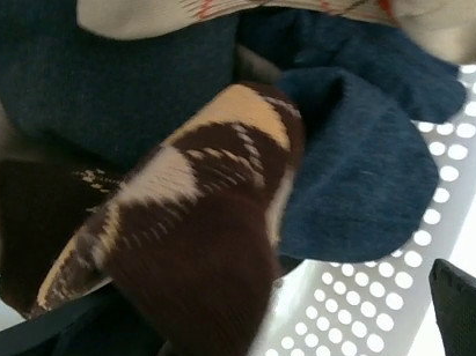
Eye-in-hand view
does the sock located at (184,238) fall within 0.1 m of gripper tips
Yes.
